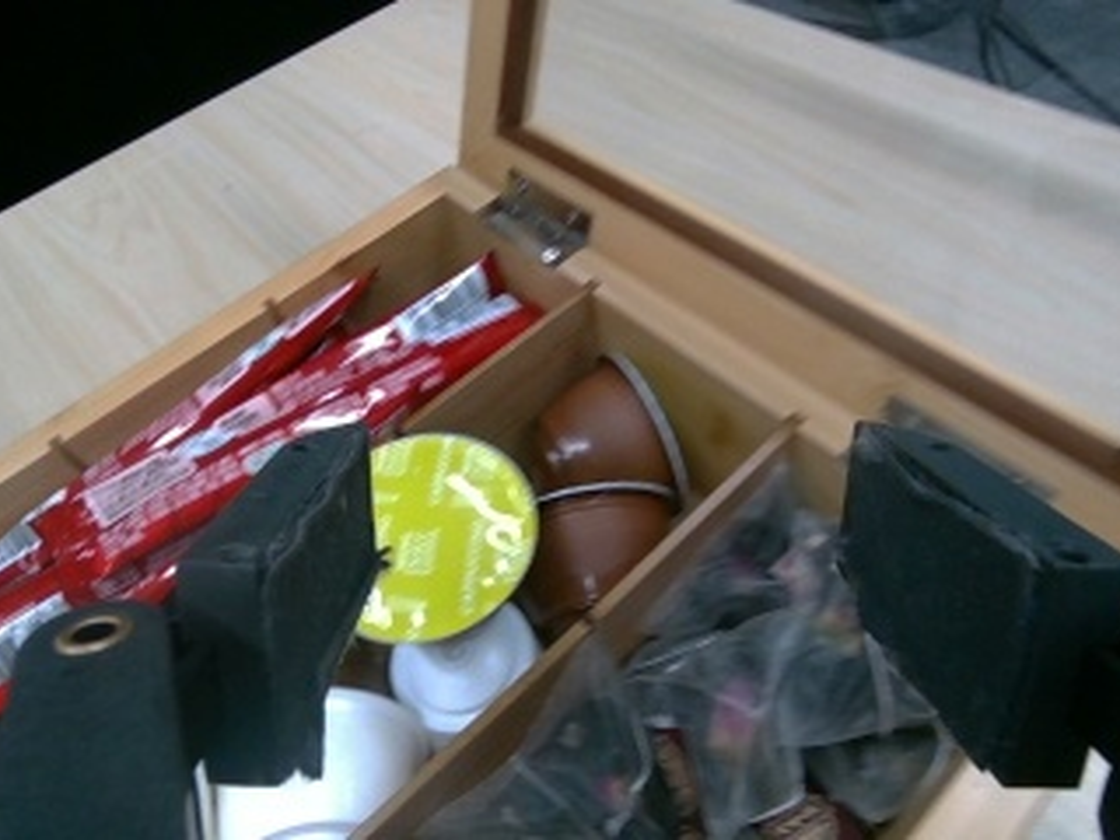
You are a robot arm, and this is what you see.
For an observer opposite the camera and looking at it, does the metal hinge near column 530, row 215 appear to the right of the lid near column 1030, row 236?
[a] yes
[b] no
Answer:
[a] yes
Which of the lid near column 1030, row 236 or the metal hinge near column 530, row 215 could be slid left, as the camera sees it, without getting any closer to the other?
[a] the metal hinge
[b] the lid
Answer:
[a] the metal hinge
